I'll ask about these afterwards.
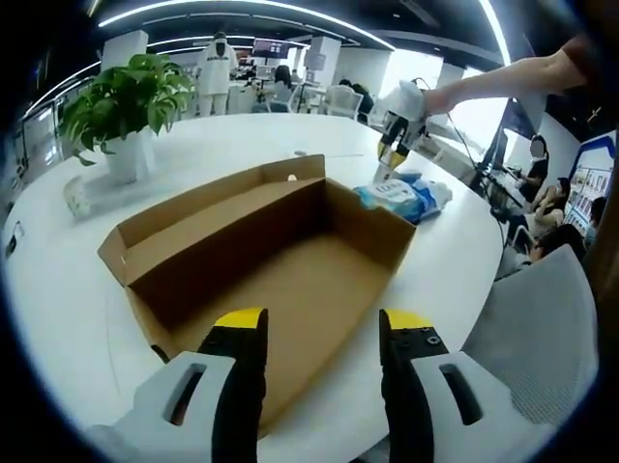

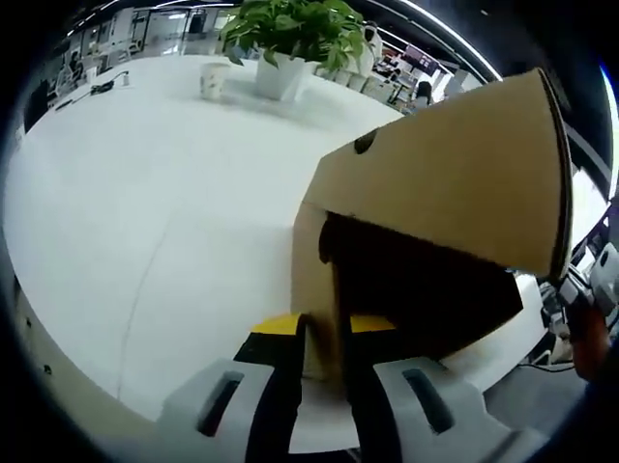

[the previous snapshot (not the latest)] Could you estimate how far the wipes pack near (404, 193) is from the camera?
about 37.1 centimeters
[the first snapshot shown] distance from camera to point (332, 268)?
about 28.5 centimeters
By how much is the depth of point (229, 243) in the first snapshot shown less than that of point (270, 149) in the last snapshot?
9.6 centimeters
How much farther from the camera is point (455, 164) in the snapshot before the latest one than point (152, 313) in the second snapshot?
197.7 centimeters
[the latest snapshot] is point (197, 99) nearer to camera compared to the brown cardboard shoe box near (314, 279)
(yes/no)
no
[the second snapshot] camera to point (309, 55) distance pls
about 34.1 centimeters
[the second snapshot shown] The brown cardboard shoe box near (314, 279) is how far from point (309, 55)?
about 46.5 centimeters
